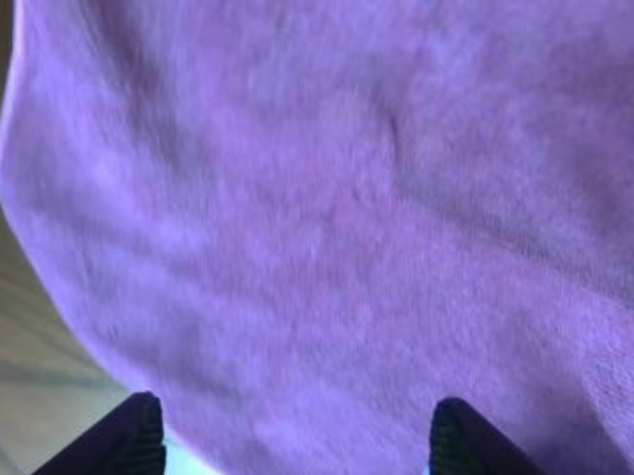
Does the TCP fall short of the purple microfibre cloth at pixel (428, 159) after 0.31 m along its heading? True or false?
False
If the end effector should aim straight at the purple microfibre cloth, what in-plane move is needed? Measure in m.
Right: 0.052 m, then up: 0.002 m
